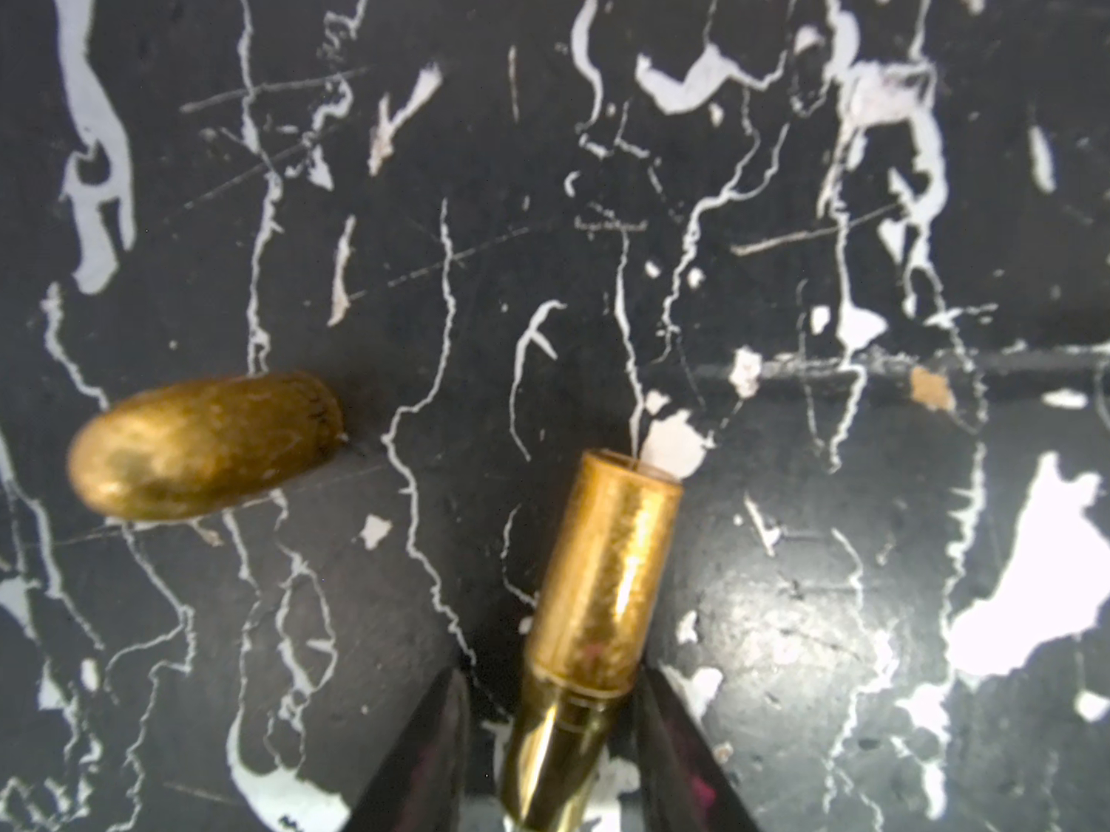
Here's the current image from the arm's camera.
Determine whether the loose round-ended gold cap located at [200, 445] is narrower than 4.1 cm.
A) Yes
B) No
A) Yes
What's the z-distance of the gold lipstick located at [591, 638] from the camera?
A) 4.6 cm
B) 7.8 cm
B) 7.8 cm
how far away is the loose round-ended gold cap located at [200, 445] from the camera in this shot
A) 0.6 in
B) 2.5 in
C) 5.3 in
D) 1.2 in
B) 2.5 in
